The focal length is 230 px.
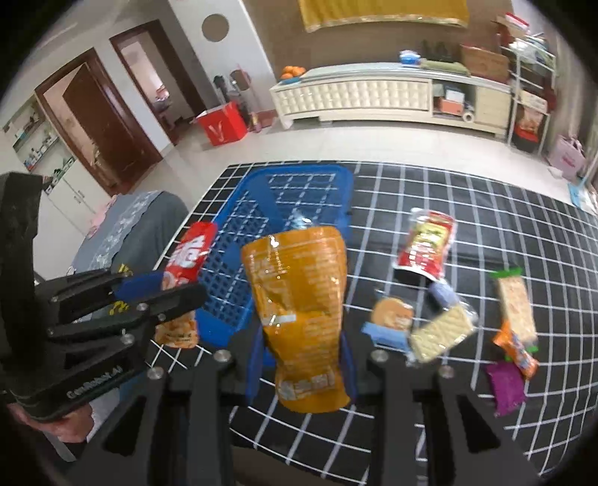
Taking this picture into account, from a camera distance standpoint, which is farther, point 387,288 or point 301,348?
point 387,288

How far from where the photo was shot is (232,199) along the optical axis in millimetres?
317

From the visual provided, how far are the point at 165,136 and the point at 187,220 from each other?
2812 millimetres

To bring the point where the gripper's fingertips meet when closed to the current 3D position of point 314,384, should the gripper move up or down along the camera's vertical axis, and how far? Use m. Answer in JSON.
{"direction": "down", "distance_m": 0.025}

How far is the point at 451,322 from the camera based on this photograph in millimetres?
227

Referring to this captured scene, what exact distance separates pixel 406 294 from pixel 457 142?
136.9cm

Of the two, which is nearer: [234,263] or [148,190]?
[234,263]

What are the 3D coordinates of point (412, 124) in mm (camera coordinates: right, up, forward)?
(780, 907, 1270)

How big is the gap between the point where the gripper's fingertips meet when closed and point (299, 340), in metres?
0.035

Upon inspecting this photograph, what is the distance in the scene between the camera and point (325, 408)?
9.5cm

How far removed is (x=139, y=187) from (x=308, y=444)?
2965 millimetres

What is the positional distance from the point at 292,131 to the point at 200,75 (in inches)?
89.29

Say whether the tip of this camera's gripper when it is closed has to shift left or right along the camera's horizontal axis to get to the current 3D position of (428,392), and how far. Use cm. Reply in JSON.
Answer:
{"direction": "right", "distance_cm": 4.4}

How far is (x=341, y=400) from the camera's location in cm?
9.6

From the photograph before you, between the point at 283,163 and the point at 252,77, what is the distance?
174.5cm

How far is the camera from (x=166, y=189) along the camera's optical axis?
1802mm

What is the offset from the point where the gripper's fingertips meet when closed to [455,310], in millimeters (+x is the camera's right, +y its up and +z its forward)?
(190, -33, 100)

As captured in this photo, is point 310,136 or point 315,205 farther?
point 310,136

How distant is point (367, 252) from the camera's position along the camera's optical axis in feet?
1.155

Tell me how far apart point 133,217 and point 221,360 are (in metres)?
0.921

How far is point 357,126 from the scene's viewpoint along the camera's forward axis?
140.0 centimetres

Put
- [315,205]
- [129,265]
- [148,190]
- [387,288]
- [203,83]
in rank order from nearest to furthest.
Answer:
1. [387,288]
2. [315,205]
3. [129,265]
4. [148,190]
5. [203,83]

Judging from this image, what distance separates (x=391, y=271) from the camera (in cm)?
32.3

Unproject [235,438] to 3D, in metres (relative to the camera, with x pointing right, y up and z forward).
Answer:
(-0.092, -0.261, 0.236)

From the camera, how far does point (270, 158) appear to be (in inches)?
57.93

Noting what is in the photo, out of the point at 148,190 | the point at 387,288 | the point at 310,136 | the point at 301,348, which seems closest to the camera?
the point at 301,348

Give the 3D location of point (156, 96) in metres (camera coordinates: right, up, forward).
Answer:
(-2.935, 3.204, 3.112)
